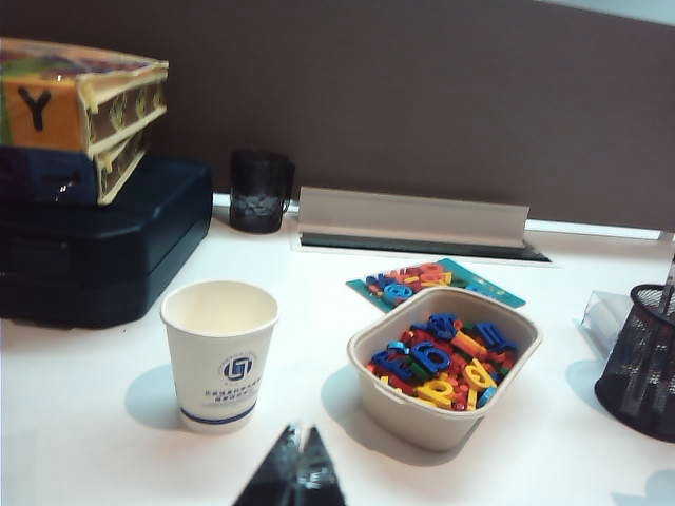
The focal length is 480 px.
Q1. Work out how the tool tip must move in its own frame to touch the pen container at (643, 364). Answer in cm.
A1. You'd move 24.3 cm to the right, 18.3 cm down and 23.0 cm forward.

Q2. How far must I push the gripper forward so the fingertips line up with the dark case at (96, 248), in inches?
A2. The dark case at (96, 248) is 10.7 in ahead.

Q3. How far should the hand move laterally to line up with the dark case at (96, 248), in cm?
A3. I'd say 19.3 cm to the left.

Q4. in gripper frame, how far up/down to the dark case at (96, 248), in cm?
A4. The TCP, moving up or down in the tool frame to center on the dark case at (96, 248), needs to go 10.3 cm down.

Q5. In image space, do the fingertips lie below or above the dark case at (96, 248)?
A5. In the photo, the fingertips are below the dark case at (96, 248).

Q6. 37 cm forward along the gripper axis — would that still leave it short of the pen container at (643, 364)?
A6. no

